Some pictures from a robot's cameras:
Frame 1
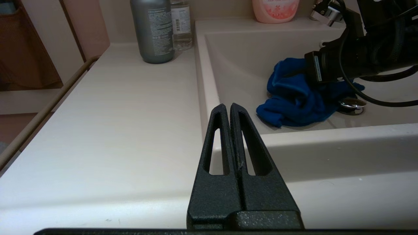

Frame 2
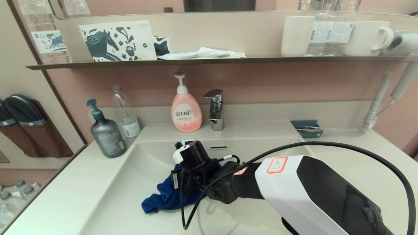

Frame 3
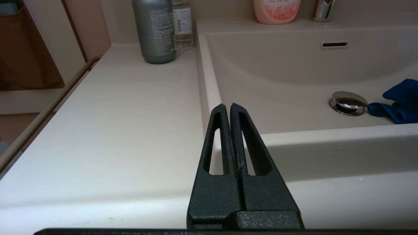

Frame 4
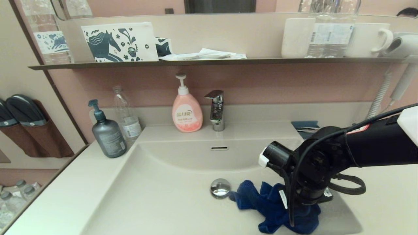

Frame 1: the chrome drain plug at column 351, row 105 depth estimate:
42.6 cm.
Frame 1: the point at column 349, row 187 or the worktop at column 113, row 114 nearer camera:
The point at column 349, row 187.
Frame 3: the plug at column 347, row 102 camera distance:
43.7 cm.
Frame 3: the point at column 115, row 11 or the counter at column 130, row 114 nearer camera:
The counter at column 130, row 114.
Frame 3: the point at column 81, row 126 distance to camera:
30.5 cm.
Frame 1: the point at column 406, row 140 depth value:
20.2 cm.
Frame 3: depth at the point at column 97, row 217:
20.0 cm.
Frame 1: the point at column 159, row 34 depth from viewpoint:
41.6 cm.
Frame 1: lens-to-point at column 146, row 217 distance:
19.9 cm.
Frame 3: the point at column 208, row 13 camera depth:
53.7 cm.
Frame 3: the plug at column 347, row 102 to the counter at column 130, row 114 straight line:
42.0 cm.
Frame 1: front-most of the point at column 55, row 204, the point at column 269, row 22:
The point at column 55, row 204.
